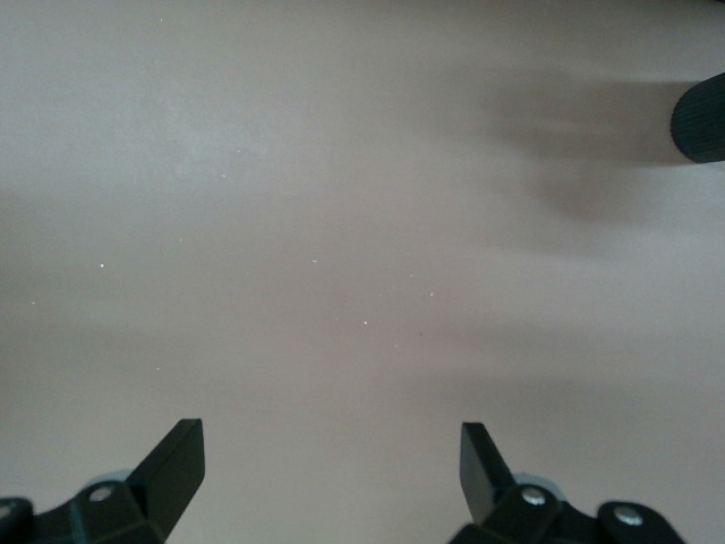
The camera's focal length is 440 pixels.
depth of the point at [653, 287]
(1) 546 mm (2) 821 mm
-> (1) 546 mm
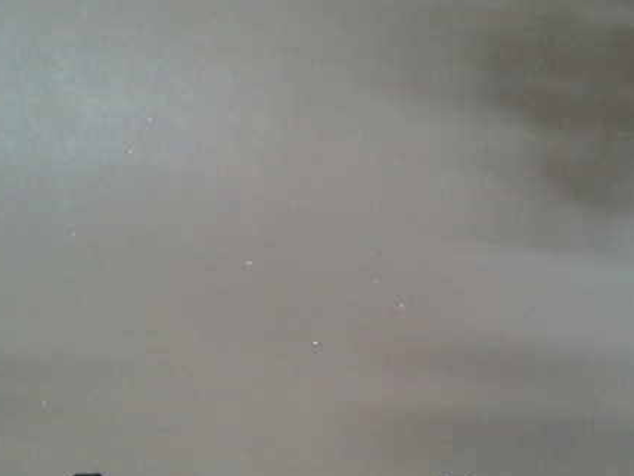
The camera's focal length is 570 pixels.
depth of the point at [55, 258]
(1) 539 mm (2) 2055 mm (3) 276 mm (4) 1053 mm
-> (1) 539 mm
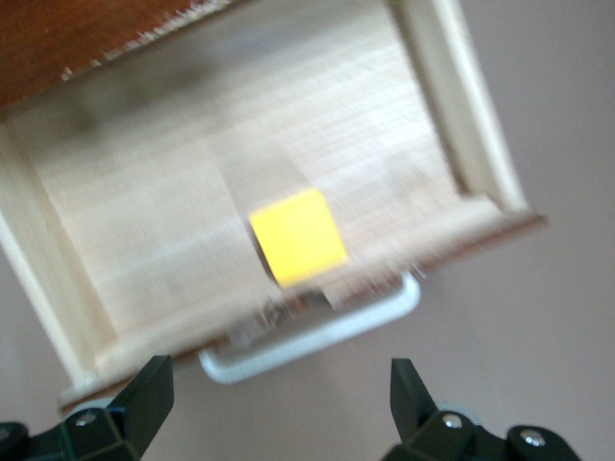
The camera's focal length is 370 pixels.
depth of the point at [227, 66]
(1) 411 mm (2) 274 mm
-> (2) 274 mm
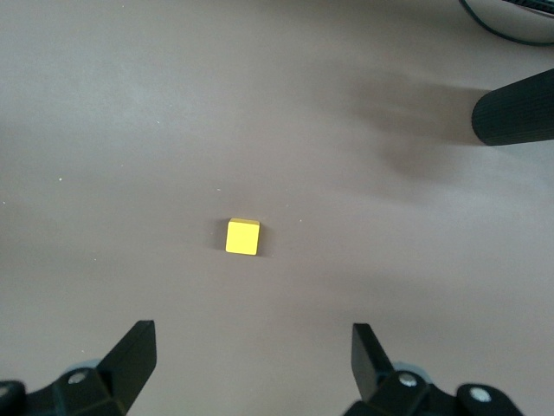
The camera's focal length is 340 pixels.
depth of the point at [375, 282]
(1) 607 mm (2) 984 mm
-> (1) 607 mm
